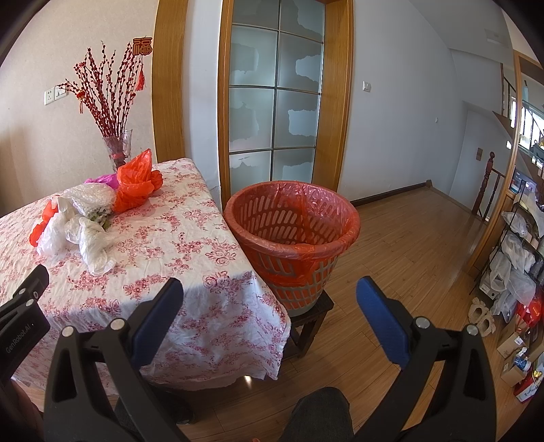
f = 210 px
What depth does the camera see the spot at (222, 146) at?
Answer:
112.9cm
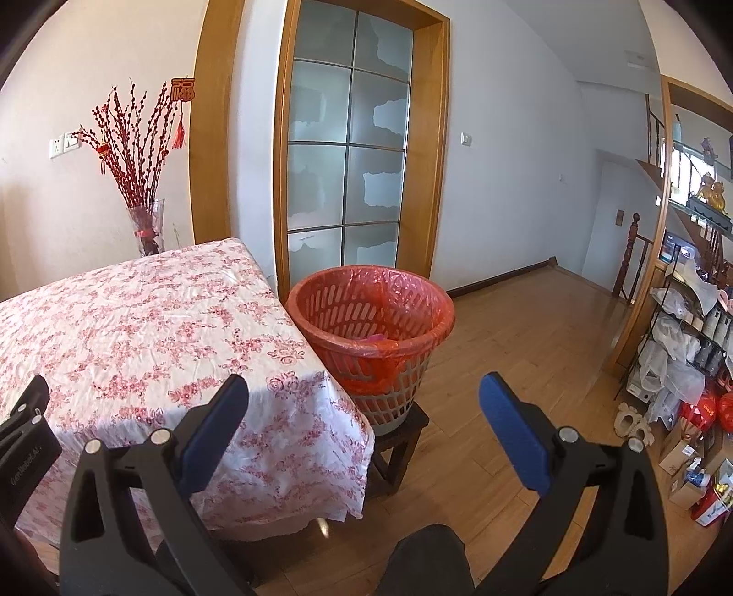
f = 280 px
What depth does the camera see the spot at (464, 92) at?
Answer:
140.9cm
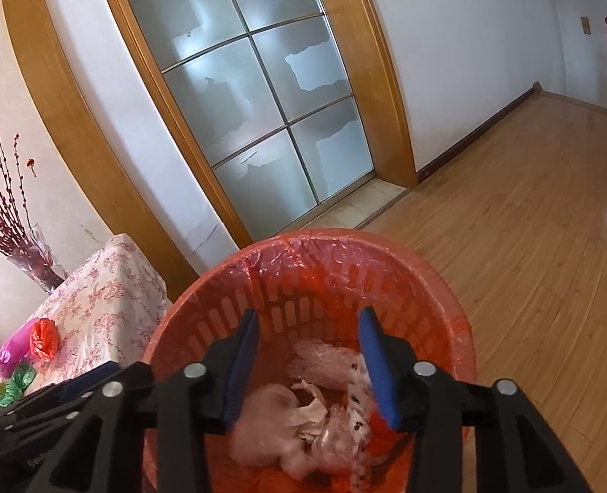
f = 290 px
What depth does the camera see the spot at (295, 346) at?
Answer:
36.8cm
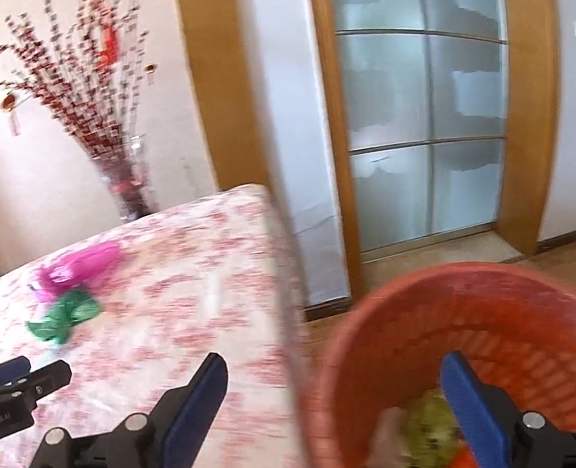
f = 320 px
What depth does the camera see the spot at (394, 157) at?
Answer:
131.9cm
